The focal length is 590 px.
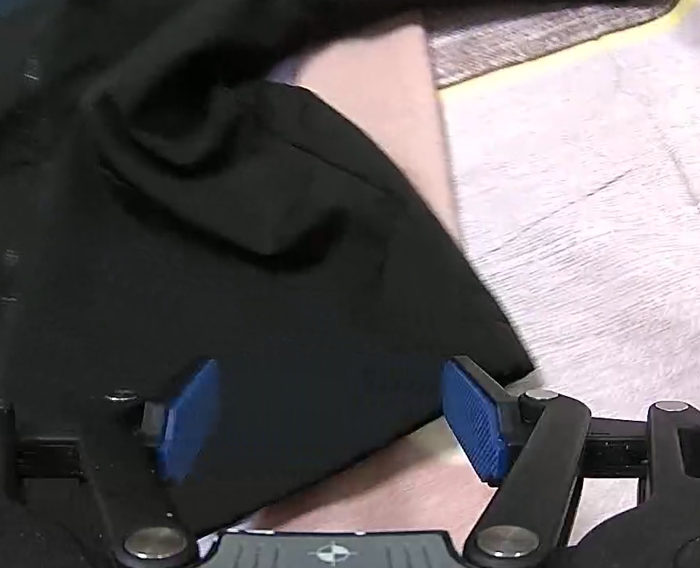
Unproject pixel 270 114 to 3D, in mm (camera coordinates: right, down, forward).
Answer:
(-45, -96, 330)

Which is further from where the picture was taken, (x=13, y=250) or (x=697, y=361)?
(x=13, y=250)

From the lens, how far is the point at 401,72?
322 mm

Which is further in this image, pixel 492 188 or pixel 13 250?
pixel 13 250

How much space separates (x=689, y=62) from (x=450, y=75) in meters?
0.130

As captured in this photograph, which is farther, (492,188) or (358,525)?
(492,188)

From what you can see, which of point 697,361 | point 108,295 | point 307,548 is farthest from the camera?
point 108,295

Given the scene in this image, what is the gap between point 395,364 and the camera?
0.244m

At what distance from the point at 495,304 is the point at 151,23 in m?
0.323

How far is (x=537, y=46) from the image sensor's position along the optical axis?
0.298 m

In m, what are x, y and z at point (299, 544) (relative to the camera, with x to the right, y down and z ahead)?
(-0.005, 0.028, 0.061)

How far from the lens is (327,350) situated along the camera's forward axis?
0.852ft

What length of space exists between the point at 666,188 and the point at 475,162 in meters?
0.092

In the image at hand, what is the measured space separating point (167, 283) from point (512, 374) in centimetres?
18.1

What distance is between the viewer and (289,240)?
284 mm

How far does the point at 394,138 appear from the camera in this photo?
303 mm

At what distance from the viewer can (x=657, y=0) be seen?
0.269 meters

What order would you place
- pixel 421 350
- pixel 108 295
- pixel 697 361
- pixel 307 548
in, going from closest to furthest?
1. pixel 307 548
2. pixel 697 361
3. pixel 421 350
4. pixel 108 295

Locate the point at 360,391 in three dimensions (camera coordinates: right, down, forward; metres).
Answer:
(0.005, 0.044, 0.244)

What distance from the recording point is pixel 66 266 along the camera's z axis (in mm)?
344

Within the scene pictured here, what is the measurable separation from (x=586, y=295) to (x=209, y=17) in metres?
0.268

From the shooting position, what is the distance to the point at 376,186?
0.279 meters

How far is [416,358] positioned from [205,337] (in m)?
0.105
